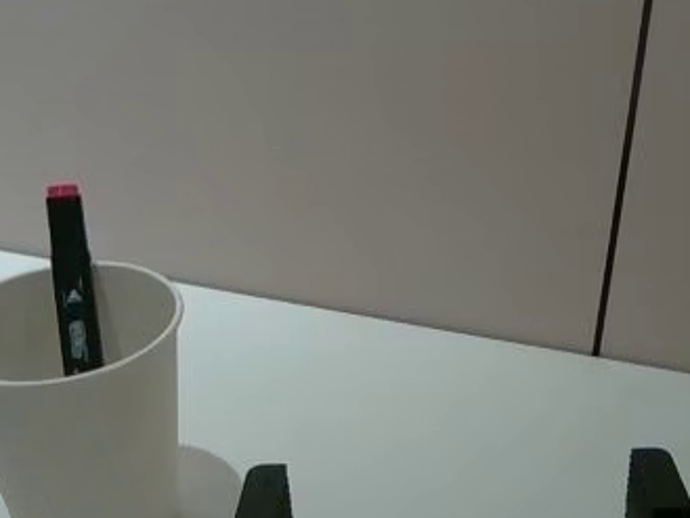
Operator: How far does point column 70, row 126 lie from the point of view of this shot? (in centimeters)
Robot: 55.8 centimeters.
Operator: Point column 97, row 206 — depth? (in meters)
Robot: 0.581 meters.
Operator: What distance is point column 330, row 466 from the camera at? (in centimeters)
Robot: 41.8 centimeters.
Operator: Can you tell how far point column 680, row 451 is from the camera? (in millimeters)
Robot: 415 millimeters.
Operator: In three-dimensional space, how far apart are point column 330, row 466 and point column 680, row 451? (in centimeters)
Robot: 18.1 centimeters.
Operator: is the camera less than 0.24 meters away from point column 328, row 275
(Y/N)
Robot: N.
